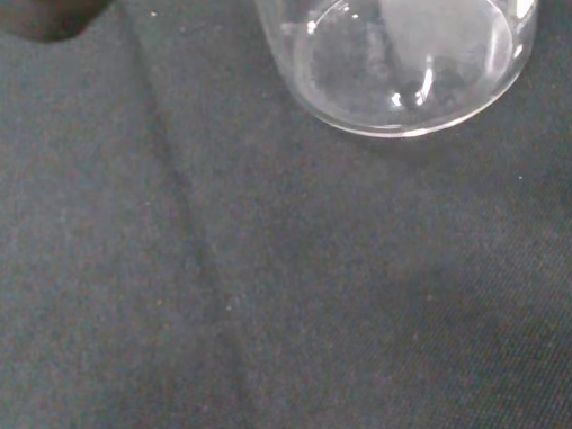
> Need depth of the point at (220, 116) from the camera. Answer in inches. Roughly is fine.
~7 in.
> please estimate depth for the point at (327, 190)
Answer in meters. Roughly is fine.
~0.16 m.
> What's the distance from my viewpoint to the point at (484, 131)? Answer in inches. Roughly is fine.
~6 in.
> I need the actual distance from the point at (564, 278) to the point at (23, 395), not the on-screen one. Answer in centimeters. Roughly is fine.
~12 cm.
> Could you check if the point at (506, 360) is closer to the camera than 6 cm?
No.
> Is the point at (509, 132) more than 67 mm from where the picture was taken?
Yes.
